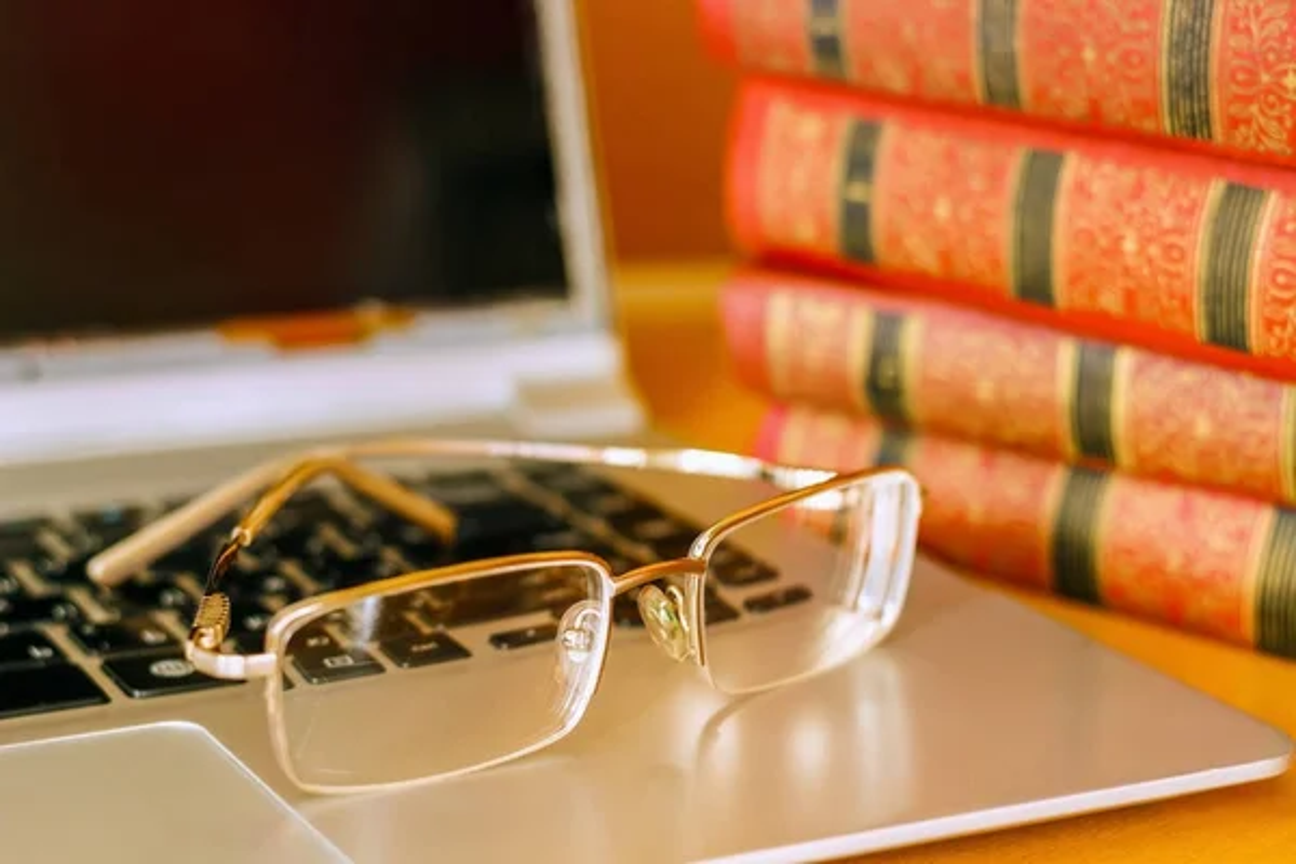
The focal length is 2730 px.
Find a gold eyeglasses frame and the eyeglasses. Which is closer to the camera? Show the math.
Gold eyeglasses frame: pixel (424, 510), depth: about 57.9 cm
Eyeglasses: pixel (556, 601), depth: about 49.2 cm
Depths: 49.2 < 57.9
Answer: eyeglasses
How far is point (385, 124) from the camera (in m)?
0.666
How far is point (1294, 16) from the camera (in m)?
0.484
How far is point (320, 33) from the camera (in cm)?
65.7
